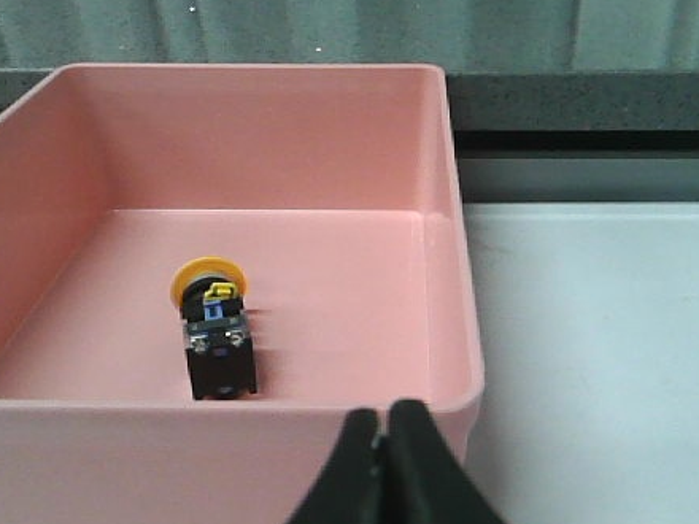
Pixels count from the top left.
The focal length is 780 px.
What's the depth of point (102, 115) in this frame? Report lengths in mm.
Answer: Roughly 502 mm from the viewpoint.
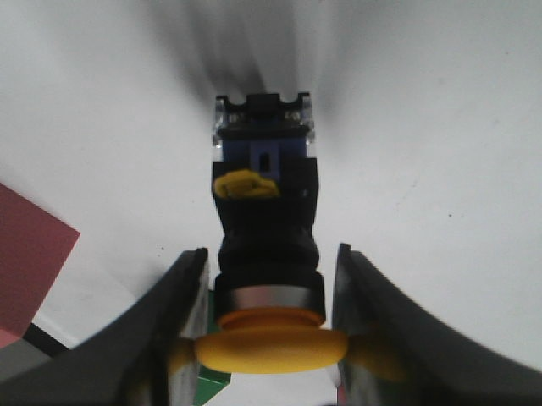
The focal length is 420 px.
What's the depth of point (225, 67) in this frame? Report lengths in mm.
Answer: Roughly 125 mm from the viewpoint.
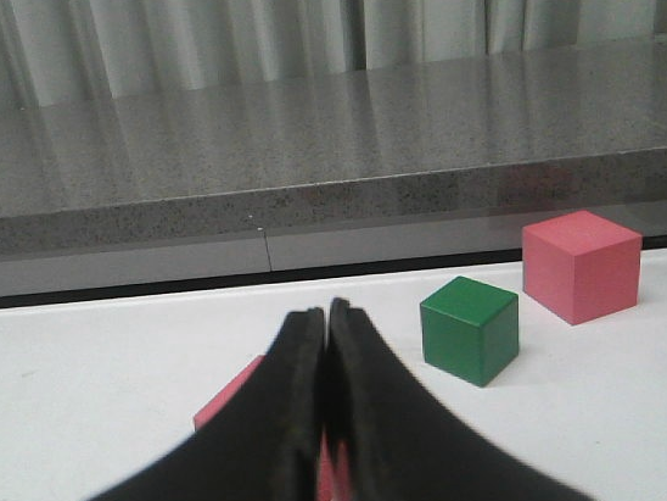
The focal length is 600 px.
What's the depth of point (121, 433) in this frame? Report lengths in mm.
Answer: Roughly 400 mm from the viewpoint.
